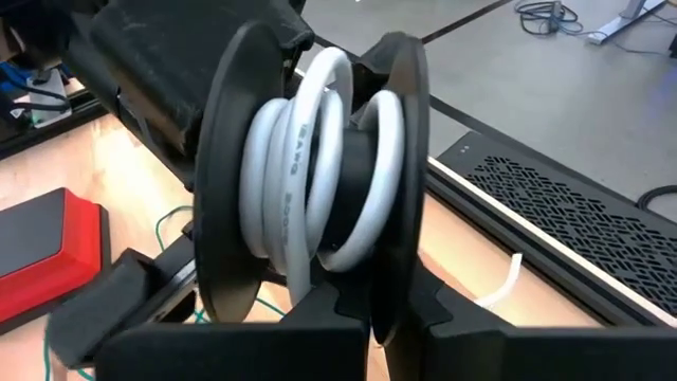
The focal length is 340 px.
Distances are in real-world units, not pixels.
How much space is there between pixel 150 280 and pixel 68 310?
23 mm

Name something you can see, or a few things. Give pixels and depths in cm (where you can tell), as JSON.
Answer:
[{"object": "white cord", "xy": [316, 159]}, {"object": "small round black spool", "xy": [229, 181], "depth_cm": 7.3}]

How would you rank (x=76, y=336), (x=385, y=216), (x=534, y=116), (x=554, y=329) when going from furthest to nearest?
(x=534, y=116) > (x=76, y=336) > (x=385, y=216) > (x=554, y=329)

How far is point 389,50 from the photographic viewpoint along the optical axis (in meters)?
0.15

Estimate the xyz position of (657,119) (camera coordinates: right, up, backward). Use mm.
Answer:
(1333, 307, -1425)

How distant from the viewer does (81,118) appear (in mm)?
514

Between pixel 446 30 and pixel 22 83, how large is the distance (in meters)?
2.17

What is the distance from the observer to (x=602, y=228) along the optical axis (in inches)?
19.69

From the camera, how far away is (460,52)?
1959 mm

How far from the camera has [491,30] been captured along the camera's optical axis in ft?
6.83

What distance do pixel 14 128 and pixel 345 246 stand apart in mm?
626

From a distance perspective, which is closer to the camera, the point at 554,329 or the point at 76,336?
the point at 554,329

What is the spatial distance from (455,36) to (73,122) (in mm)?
2102

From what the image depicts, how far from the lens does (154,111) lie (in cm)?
9.4

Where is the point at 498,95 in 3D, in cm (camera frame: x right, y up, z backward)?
(77.1, 46.8, -165.7)

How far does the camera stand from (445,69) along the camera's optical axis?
1.86m

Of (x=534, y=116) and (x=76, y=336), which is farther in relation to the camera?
(x=534, y=116)

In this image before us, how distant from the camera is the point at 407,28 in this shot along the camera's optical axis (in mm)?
2232
